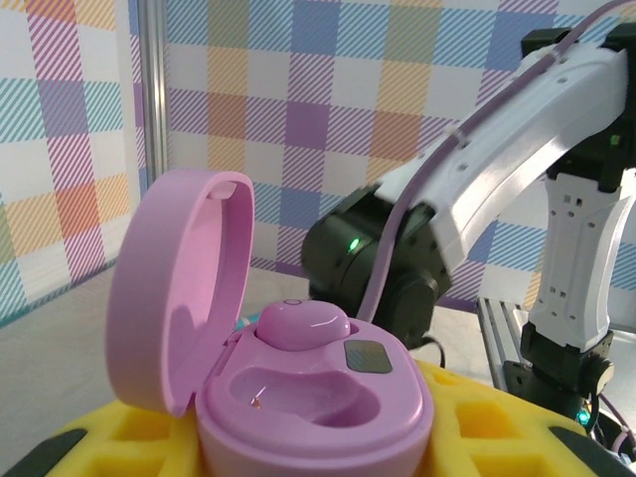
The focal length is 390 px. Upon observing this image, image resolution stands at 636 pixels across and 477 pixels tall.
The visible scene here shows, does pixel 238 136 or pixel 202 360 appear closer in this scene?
pixel 202 360

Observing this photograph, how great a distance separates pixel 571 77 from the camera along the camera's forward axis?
0.795ft

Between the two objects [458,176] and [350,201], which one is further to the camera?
[350,201]

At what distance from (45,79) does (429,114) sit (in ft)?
2.110

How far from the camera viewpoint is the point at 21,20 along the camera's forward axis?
552 millimetres

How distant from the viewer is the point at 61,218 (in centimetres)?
67.5

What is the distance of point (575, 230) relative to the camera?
1.163ft

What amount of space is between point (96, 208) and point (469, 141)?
72.7 cm

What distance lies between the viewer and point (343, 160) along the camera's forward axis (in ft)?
2.573

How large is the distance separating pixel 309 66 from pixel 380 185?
0.577m

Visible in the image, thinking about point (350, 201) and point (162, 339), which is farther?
point (350, 201)

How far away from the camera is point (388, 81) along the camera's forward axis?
0.716 m

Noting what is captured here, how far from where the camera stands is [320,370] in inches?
2.74

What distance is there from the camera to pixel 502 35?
64.9cm

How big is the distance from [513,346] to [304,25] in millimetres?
679

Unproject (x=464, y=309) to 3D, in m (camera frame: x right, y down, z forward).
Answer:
(0.319, 0.146, 0.814)

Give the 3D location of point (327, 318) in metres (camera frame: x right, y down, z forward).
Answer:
(0.003, 0.017, 0.084)
